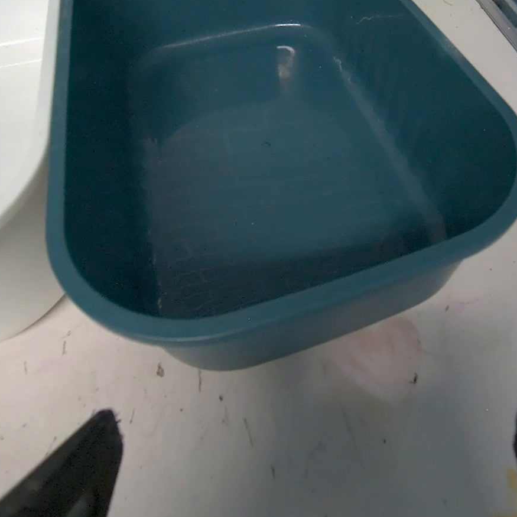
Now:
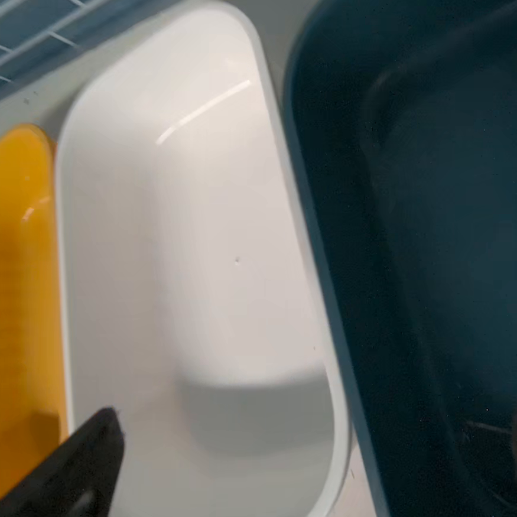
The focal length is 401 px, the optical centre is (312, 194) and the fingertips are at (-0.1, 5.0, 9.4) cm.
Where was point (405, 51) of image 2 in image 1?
[183, 34]
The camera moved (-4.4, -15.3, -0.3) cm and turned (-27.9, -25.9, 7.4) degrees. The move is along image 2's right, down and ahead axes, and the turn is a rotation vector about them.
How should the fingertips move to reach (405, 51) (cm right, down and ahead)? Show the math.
In image 1: (183, 34)
Lens distortion: small
Corrected for the turn = (183, 34) rotated by (27.9, 25.9, -7.4) degrees = (318, -239)
Shift in y = -239 − 51 = -290 px
Pixels from centre = -239 − 194 = -433 px
Depth = (focal length × move down − pixels from centre × move ahead) ÷ shift = (401 × (-15.3) − (-433) × (-0.3)) ÷ (-290) = (-6135.3 − 129.9) ÷ (-290) = -6265.2 ÷ (-290) = 21.6 cm
Right of the camera ≈ 5.0 cm
Down from the camera ≈ -7.3 cm
From the fingertips = (right, down, depth) − fingertips = (5.0, -7.3, 21.6) − (-0.1, 5.0, 9.4) = (5.1, -12.3, 12.2) cm
Would closing now pinch that exact spot? no
